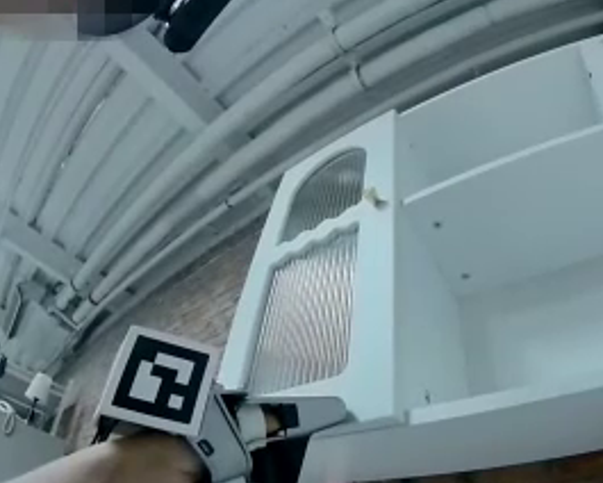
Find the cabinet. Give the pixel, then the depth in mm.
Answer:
[574,269], 473 mm

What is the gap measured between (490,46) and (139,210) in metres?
1.69

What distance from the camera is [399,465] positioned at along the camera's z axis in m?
0.38

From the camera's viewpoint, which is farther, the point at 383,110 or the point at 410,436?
the point at 383,110

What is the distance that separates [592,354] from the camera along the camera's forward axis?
1.195ft

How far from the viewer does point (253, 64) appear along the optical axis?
168.4cm

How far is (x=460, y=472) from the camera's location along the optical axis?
0.42 meters

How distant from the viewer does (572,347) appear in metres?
0.39

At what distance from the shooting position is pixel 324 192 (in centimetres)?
69.5

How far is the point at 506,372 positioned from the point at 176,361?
471 mm

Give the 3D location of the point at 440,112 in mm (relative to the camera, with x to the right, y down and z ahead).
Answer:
(270, -278, 690)

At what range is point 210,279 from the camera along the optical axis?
169.7 cm

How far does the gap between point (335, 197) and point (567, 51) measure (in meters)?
0.53

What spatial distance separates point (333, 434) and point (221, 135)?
1399 mm

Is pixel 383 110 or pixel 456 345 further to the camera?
pixel 383 110

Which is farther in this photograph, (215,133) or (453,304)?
(215,133)

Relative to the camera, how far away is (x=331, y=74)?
155.2cm

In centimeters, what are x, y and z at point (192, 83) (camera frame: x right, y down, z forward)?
(-53.9, -77.5, 174.2)
